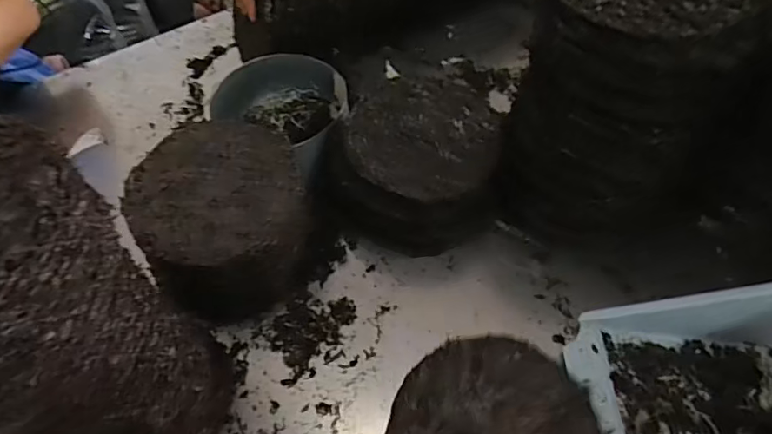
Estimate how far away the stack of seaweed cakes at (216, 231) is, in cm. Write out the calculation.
Edges: (216, 121), (216, 319)
Actual span ≈ 24.6 cm
Span in the image = 319 - 121 = 198 px
Focal length ≈ 540 px
Depth = focal length * actual span / span in the image = 540 * 24.6 / 198 = 67.1 cm
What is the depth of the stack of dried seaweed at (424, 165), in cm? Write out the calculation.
Edges: (415, 75), (416, 255)
Actual span ≈ 24.0 cm
Span in the image = sqrt((416 - 415)^2 + (255 - 75)^2) = 180 px
Depth = focal length * actual span / span in the image = 540 * 24.0 / 180 = 72.0 cm
